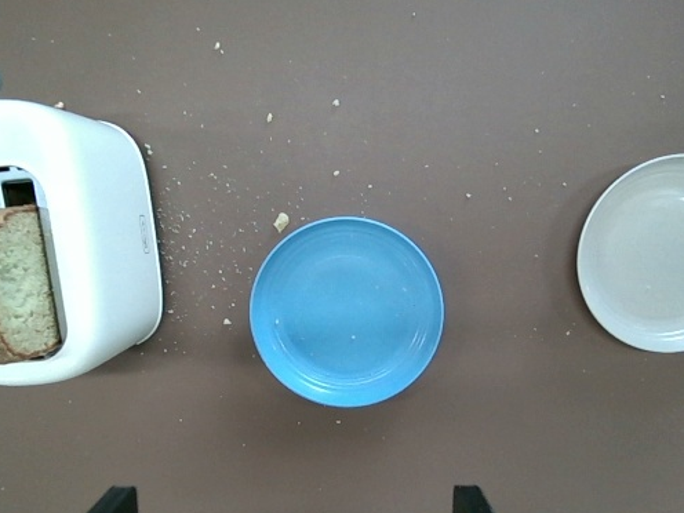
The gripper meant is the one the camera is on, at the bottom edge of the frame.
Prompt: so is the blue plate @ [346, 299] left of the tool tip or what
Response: nope

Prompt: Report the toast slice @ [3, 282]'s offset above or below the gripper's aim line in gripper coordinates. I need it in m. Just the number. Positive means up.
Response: 0.054

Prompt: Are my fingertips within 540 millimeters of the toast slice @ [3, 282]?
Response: yep

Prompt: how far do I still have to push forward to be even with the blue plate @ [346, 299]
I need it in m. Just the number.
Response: 0.402

